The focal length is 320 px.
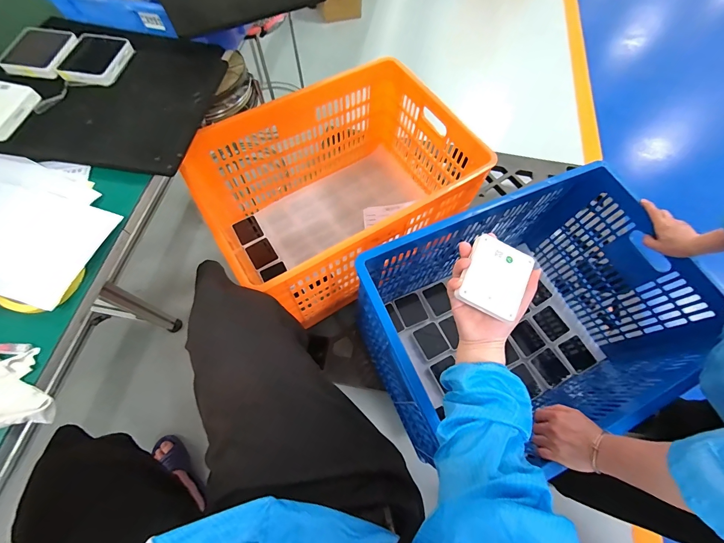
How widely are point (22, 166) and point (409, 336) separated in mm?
898

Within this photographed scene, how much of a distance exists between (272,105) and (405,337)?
0.747m

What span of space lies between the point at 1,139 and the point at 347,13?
6.091ft

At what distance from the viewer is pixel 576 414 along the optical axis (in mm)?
534

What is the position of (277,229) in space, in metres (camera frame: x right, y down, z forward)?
(-0.287, -0.142, 1.082)

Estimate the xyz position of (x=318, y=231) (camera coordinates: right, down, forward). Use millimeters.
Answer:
(-148, -135, 1086)

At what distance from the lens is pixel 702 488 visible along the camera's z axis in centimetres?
32.9

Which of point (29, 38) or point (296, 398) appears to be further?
point (29, 38)

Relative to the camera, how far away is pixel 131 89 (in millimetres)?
524

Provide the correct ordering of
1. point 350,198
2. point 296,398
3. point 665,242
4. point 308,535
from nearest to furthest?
point 308,535
point 296,398
point 665,242
point 350,198

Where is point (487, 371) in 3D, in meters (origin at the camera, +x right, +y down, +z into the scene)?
(0.158, 0.126, 0.401)

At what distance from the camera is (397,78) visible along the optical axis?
3.034ft

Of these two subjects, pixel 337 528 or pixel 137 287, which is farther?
pixel 137 287

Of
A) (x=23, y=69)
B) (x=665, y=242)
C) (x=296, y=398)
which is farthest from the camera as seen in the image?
(x=665, y=242)

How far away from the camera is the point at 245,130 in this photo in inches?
33.19

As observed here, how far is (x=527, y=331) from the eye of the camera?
4.225 feet

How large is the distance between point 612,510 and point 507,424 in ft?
2.310

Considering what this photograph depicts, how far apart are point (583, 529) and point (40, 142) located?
1667mm

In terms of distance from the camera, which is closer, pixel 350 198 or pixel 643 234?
pixel 643 234

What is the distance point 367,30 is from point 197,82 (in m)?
1.697

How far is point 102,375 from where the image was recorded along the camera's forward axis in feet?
3.436

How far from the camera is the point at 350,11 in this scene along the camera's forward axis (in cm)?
177.6

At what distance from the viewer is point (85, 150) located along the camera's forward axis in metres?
0.479
